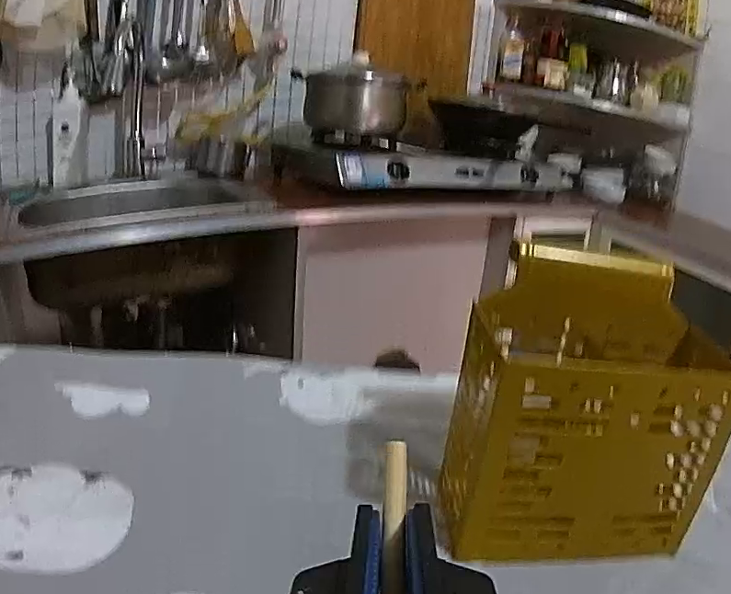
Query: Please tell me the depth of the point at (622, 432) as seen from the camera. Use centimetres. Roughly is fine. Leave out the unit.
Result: 26
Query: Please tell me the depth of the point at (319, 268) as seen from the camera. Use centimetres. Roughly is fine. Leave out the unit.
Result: 116
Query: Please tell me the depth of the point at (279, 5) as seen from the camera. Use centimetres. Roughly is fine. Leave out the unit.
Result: 141
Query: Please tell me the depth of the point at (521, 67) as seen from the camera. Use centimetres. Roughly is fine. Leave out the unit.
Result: 184
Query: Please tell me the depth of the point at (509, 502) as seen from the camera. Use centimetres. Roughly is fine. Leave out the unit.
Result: 28
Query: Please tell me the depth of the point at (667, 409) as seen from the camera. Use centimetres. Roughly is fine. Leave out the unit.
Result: 26
